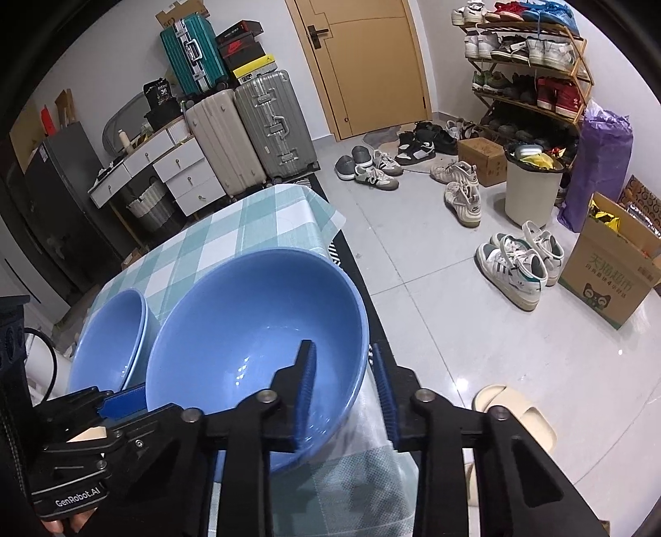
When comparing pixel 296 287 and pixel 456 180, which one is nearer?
pixel 296 287

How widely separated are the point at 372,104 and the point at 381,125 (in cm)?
24.0

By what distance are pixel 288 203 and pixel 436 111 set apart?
245.4 cm

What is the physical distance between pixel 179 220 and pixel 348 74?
1.91 meters

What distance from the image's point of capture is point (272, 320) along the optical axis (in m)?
0.23

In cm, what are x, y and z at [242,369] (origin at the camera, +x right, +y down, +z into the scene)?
(-9.4, 7.9, 21.5)

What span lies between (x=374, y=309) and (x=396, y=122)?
2077 mm

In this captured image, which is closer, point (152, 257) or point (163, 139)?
point (152, 257)

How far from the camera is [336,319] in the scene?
191mm

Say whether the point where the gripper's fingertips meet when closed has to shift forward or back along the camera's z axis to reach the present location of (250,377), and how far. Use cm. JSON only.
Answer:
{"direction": "forward", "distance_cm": 8.0}

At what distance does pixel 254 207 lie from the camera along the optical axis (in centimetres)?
49.7

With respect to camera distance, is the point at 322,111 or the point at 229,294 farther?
the point at 322,111

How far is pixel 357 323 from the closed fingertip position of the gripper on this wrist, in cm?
3.6

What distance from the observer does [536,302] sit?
0.66 metres

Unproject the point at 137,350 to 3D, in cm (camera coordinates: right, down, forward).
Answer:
(-20.1, 6.4, 18.2)

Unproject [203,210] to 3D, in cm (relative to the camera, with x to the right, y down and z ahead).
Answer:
(-109.4, -59.1, 172.8)

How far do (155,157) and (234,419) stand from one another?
197.5cm

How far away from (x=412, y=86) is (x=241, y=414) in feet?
8.77

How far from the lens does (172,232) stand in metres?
1.69

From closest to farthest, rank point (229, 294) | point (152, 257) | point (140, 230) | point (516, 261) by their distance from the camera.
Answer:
1. point (229, 294)
2. point (152, 257)
3. point (516, 261)
4. point (140, 230)

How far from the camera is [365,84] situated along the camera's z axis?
67.80 inches

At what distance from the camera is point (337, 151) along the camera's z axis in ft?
6.09

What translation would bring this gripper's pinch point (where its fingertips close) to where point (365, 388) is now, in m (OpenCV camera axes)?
(0.021, 0.059, 0.090)

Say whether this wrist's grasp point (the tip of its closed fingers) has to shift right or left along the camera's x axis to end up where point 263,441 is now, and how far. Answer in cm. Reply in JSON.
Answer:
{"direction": "left", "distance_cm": 2.5}

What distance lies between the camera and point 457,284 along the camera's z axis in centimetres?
83.7

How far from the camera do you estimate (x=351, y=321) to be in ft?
0.57

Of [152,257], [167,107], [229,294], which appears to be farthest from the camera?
[167,107]
